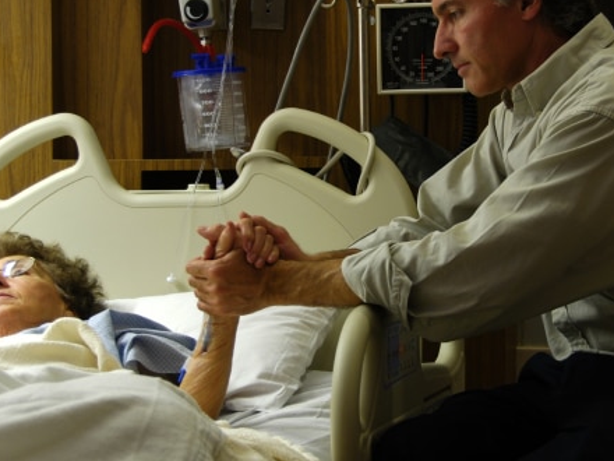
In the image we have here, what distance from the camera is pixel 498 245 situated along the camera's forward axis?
1.65 m

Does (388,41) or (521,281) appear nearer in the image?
(521,281)

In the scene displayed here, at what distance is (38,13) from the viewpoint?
3212 millimetres

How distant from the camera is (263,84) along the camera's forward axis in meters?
3.38

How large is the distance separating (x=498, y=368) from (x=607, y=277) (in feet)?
4.28

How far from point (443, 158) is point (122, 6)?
1.10 m

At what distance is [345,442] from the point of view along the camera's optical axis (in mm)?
1695

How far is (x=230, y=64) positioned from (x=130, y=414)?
178 cm

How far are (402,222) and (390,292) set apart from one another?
43cm

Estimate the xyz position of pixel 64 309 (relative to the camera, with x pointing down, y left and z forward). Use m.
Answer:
(0.16, 0.49, 2.38)

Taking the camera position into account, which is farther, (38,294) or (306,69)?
(306,69)

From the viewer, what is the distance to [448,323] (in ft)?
5.52

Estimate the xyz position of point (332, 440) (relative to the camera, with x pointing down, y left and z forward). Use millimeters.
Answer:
(305, -38, 1703)

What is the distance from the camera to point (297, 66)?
331 cm

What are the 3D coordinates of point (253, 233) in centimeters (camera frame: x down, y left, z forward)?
(1, 9, 189)

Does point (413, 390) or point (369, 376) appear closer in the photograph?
point (369, 376)

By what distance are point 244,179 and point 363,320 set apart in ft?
3.25

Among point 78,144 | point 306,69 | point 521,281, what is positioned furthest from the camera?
point 306,69

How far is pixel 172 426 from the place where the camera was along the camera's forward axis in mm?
1391

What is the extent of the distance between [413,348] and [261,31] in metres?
1.51

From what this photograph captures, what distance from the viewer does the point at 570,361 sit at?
1837 mm

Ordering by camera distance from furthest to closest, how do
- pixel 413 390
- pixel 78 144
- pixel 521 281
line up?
pixel 78 144 → pixel 413 390 → pixel 521 281

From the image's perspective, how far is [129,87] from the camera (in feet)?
11.0
